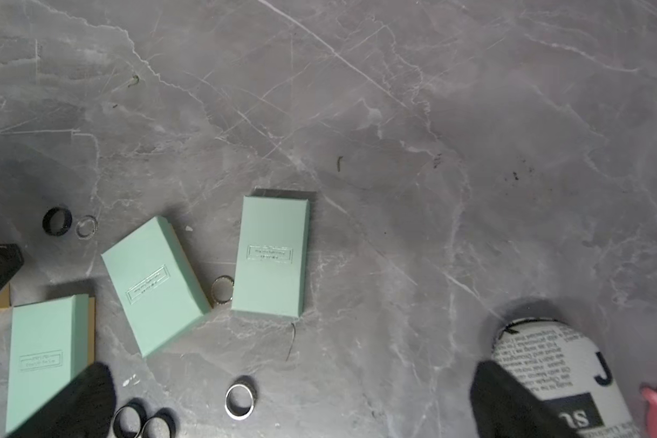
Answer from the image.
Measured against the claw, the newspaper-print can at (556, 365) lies right.
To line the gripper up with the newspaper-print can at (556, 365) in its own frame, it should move 15.5 cm to the right and 9.5 cm down.
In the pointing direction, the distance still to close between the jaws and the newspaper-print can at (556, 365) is 8.0 cm.
